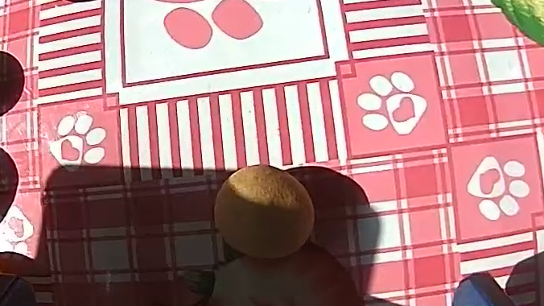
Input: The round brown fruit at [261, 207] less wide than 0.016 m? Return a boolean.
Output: false
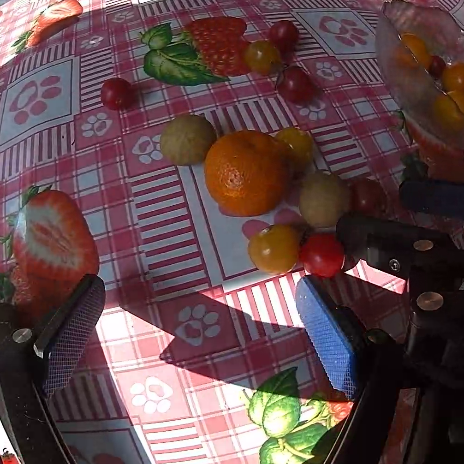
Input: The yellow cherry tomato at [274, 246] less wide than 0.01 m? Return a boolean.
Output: false
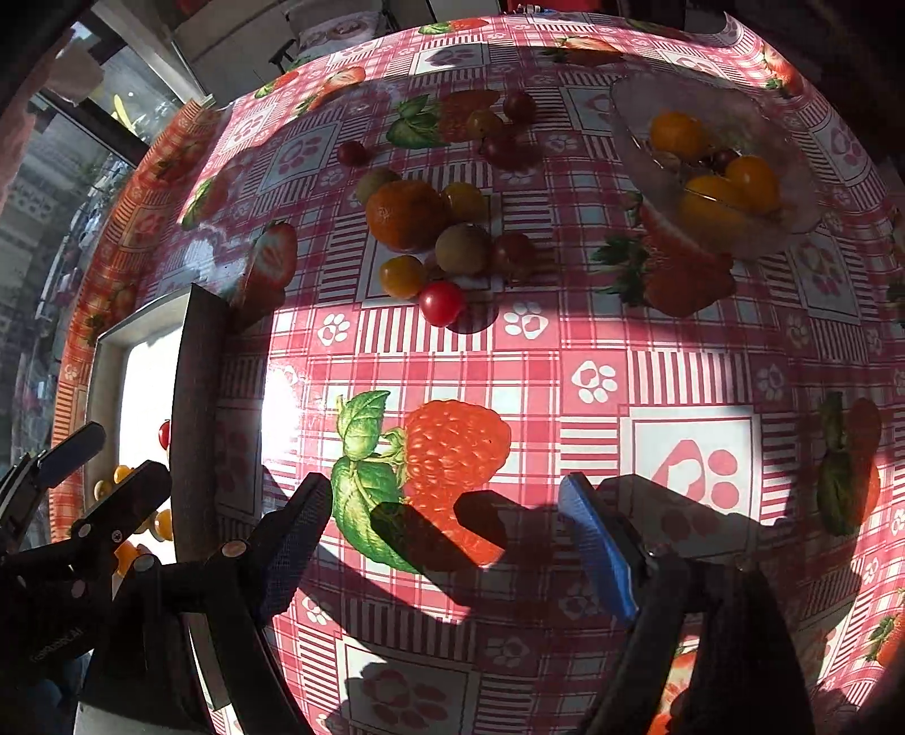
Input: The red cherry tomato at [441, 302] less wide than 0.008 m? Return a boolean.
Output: false
